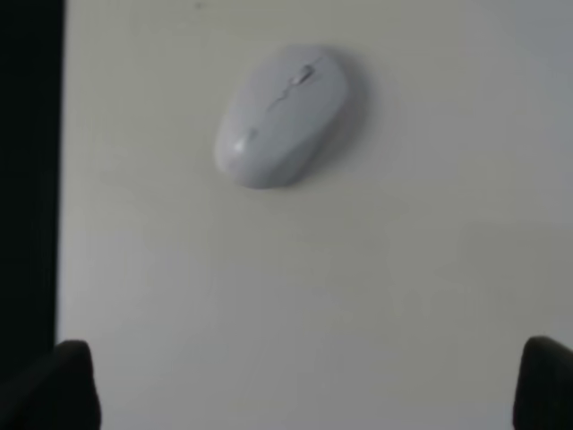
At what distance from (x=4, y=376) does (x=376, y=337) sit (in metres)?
0.27

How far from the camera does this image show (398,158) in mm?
362

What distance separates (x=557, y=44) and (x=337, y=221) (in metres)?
0.18

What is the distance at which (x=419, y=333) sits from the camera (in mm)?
349

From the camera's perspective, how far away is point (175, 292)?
380 millimetres

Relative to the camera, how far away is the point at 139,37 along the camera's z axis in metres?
0.41

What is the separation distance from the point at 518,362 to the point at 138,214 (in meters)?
0.27

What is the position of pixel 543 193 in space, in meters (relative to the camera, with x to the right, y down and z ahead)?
(0.159, -0.014, 0.343)

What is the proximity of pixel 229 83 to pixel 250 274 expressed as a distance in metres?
0.14

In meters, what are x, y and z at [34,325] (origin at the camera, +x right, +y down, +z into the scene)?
(-0.183, 0.079, 0.396)

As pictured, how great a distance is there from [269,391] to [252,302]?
0.194ft

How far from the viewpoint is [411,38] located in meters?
0.37

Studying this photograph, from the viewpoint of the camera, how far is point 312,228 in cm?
36.7

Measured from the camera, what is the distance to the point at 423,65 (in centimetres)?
36.6

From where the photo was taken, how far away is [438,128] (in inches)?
14.15

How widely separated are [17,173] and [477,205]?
329mm

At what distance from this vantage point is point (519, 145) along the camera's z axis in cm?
34.9

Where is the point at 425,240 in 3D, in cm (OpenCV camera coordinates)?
(8.9, 1.6, 35.3)
